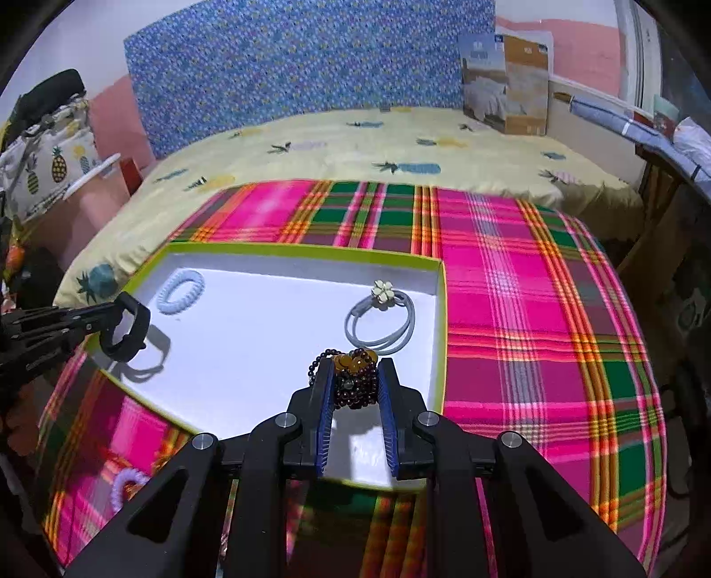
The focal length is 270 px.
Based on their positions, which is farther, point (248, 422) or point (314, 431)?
point (248, 422)

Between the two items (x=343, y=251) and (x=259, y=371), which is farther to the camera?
(x=343, y=251)

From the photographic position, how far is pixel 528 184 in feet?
1.750

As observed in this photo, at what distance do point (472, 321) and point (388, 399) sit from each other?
12.9cm

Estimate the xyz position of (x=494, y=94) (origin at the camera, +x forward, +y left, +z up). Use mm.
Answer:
(882, -654, 947)

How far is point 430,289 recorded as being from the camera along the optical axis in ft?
0.661

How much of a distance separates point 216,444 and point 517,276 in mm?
252

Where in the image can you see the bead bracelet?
(350, 378)

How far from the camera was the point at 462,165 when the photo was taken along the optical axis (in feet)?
1.978

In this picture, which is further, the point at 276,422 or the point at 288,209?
the point at 288,209

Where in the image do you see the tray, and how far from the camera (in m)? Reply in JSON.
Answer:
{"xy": [307, 252], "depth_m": 0.213}

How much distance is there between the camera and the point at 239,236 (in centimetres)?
29.5

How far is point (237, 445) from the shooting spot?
0.221 feet

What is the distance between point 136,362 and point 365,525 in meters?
0.217

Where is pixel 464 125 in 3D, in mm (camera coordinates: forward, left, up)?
(993, -504, 788)

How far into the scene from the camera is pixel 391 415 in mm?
79

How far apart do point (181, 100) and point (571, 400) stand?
164.6 centimetres

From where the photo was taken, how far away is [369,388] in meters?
0.116

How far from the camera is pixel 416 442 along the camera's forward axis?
0.068 metres
